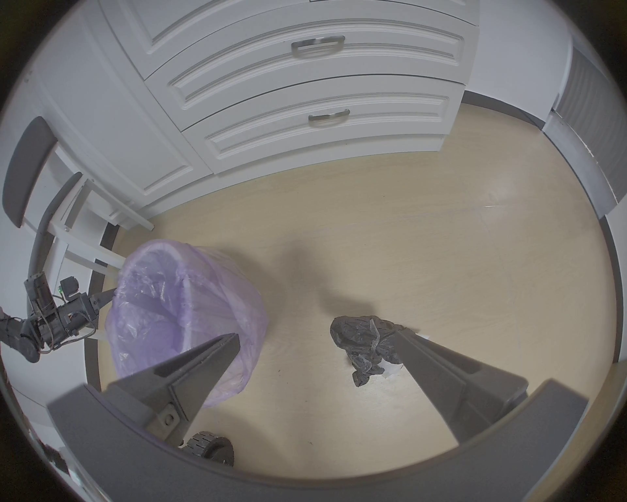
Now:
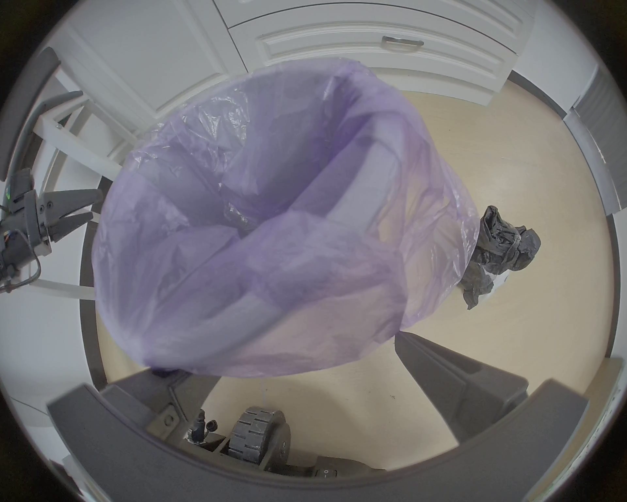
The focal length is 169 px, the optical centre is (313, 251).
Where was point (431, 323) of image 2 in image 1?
[335, 389]
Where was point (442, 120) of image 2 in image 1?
[376, 187]
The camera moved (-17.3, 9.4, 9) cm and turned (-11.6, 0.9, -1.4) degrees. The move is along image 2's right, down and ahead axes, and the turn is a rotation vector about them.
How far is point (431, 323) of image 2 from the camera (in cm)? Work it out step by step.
In image 1: (335, 389)
Lens distortion: too large to triangulate
Depth by eye ≈ 24.7 cm
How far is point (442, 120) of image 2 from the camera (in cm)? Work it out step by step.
In image 1: (376, 187)
Lens distortion: too large to triangulate
Depth by eye ≈ 32.1 cm
